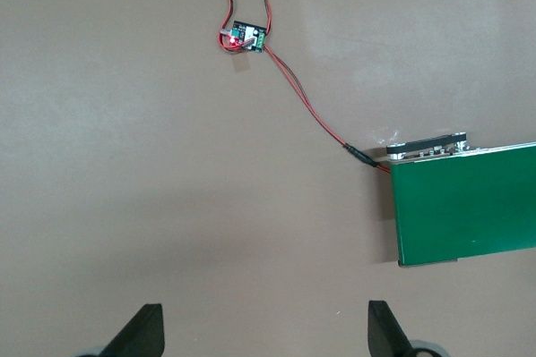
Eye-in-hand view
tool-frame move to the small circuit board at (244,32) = Left: 5.7 cm, up: 24.6 cm and forward: 36.6 cm
